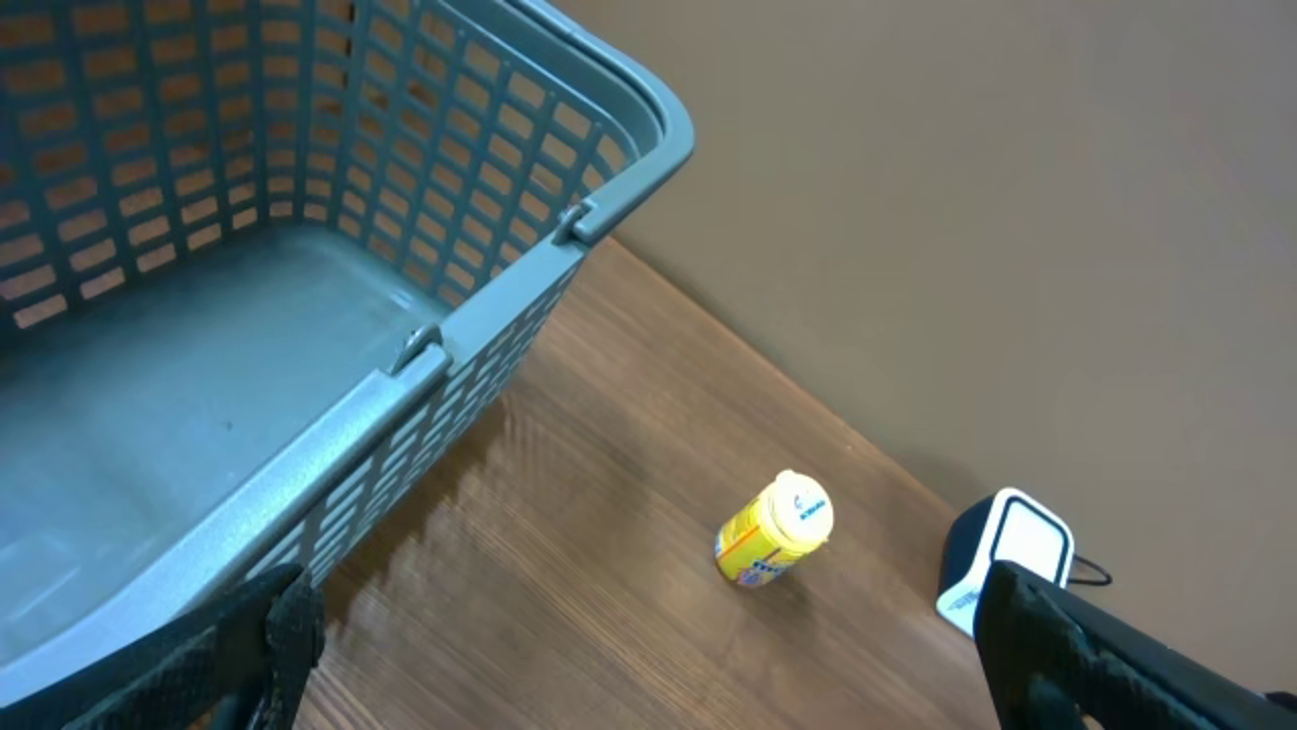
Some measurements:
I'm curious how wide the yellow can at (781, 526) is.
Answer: Roughly 5.3 centimetres.
